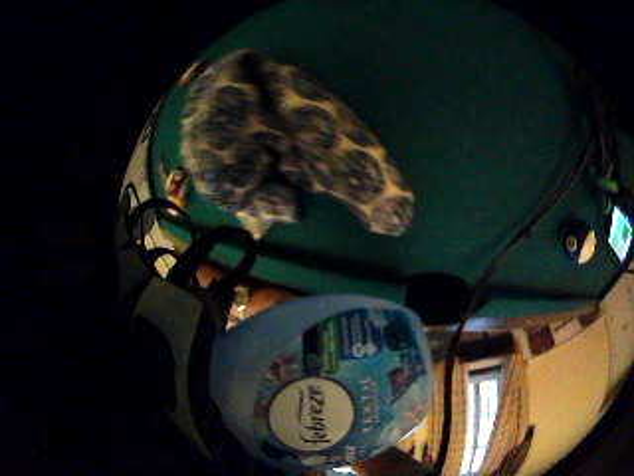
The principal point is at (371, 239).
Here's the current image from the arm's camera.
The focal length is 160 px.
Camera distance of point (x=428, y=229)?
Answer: 0.156 metres
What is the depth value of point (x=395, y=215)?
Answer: 0.116 metres
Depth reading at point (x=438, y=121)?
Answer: 0.093 metres
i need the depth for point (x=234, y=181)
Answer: 0.100 metres
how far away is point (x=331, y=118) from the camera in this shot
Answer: 0.075 metres
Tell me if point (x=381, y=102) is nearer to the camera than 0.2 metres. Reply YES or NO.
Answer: YES
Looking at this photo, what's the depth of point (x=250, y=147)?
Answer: 0.086 metres
